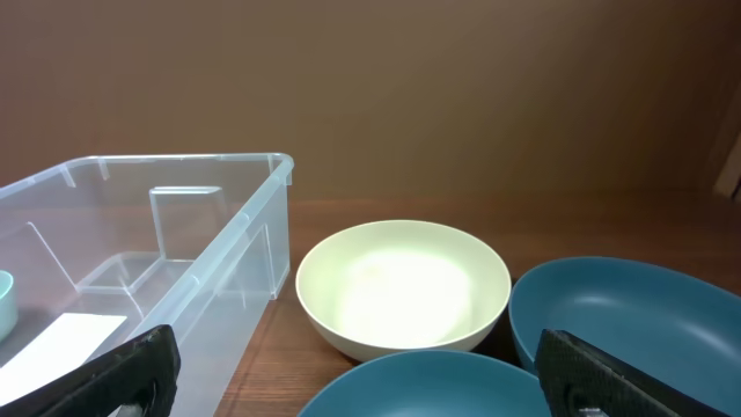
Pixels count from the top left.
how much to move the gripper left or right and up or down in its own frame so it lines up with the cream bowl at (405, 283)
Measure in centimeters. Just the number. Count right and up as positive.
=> [4.1, -18.2]
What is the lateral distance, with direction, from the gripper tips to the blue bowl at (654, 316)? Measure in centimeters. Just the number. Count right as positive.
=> 26.7
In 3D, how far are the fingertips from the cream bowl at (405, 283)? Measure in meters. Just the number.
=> 0.334
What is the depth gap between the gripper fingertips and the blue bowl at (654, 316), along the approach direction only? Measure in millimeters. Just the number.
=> 203
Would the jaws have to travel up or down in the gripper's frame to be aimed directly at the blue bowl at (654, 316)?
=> down
